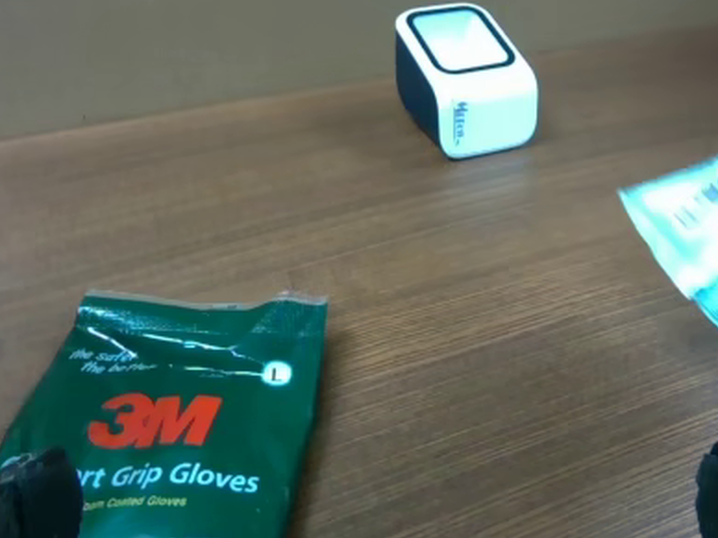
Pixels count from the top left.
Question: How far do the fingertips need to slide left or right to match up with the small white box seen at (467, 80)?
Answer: right 5.6 centimeters

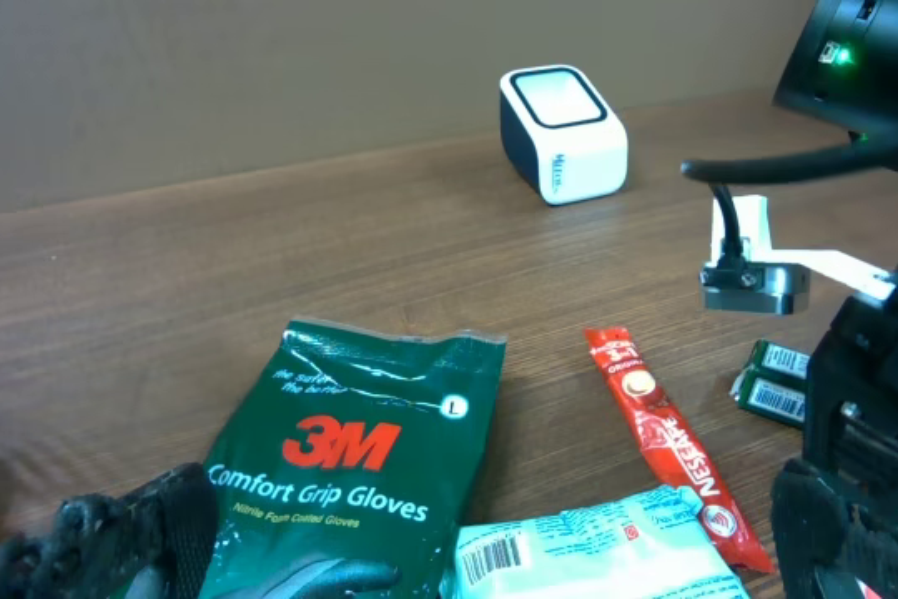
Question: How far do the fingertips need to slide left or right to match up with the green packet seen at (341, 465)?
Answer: left 7.3 centimeters

